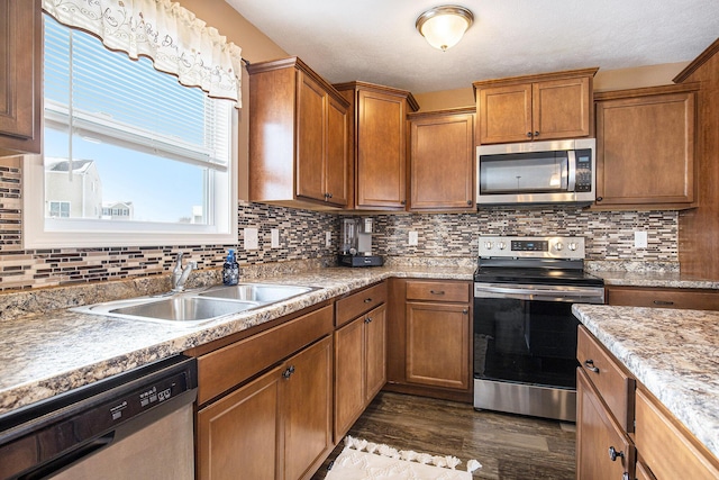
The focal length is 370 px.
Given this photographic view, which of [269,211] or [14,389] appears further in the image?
[269,211]

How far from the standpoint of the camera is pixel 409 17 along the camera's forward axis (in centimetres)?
216

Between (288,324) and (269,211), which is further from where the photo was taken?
(269,211)

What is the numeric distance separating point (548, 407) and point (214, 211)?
7.76 ft

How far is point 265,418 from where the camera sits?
4.23 feet

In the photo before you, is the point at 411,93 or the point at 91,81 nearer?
the point at 91,81

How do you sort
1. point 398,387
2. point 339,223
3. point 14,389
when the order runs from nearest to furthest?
point 14,389, point 398,387, point 339,223

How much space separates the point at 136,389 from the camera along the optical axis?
80 cm

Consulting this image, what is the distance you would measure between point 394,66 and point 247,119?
1.25 meters

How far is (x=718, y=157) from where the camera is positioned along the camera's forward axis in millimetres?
2268

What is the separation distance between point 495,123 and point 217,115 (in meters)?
1.91

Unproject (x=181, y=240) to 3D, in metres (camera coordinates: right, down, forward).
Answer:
(-0.85, 0.00, 1.77)

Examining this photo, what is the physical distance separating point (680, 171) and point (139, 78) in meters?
3.24

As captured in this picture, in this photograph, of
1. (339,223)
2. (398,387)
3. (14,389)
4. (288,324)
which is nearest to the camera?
(14,389)

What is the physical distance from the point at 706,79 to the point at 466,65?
1505mm

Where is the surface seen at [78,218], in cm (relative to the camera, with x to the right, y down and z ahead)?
(-107, -8, 142)

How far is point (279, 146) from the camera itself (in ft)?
7.11

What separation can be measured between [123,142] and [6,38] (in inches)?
29.8

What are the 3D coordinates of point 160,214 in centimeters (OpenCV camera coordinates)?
(-96, -12, 179)

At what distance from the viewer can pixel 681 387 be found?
2.16 feet

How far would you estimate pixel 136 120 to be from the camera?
1.62 m

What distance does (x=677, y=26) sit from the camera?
224 cm

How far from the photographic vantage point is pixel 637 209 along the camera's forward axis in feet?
8.77
